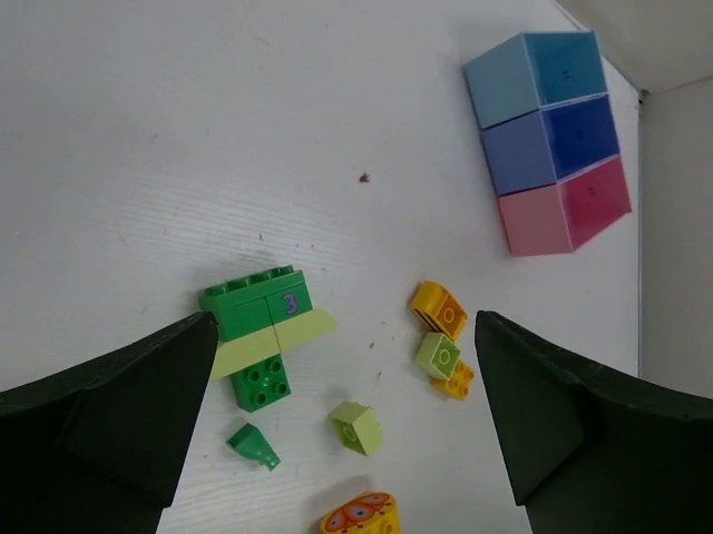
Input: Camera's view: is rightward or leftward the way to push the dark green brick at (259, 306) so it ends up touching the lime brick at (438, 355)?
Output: rightward
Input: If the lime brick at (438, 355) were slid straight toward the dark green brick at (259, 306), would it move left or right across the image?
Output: left
